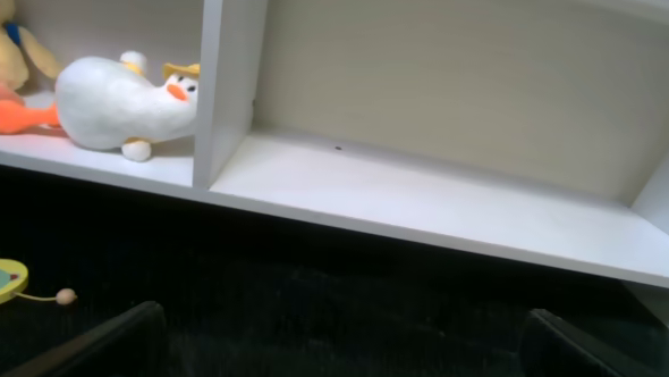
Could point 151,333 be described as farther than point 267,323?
No

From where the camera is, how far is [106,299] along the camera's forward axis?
0.279 m

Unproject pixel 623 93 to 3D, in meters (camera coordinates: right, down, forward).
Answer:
(0.333, -0.109, 0.418)

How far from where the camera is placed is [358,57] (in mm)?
408

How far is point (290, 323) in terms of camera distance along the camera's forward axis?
0.292 metres

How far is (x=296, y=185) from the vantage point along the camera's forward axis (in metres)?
0.324

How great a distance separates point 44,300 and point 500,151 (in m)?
0.470

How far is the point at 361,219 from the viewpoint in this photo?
29.6 centimetres

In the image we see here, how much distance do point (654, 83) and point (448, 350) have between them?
387 millimetres

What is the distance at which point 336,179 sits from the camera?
1.146 feet

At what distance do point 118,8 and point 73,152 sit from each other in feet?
0.643

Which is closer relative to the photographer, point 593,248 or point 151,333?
point 151,333

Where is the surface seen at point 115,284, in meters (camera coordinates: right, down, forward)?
(-0.172, 0.076, 0.293)

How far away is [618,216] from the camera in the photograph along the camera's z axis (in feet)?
1.378

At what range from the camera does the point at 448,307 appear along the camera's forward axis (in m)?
0.340

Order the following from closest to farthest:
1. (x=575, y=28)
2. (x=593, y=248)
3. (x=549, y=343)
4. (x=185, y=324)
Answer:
1. (x=549, y=343)
2. (x=185, y=324)
3. (x=593, y=248)
4. (x=575, y=28)

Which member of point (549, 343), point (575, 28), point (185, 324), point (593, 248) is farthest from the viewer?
point (575, 28)

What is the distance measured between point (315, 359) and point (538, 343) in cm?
21.1

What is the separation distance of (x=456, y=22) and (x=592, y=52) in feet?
0.515

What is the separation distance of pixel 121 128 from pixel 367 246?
251 millimetres

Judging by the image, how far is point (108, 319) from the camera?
26.5 centimetres

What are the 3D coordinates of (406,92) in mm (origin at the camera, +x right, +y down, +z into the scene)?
(83, -109, 424)

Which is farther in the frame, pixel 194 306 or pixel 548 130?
pixel 548 130
